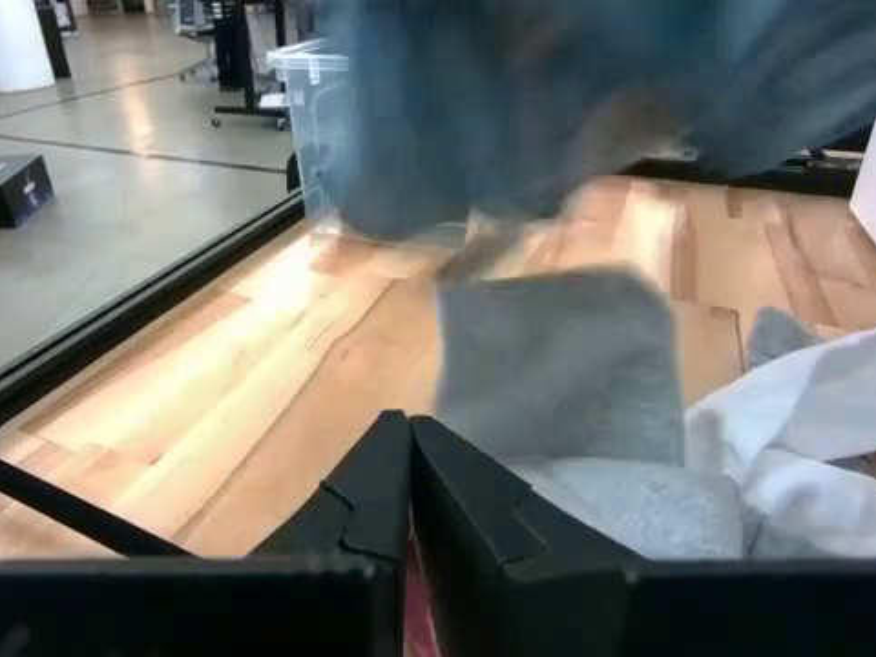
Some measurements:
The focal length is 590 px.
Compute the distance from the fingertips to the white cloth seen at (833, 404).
approx. 0.271m

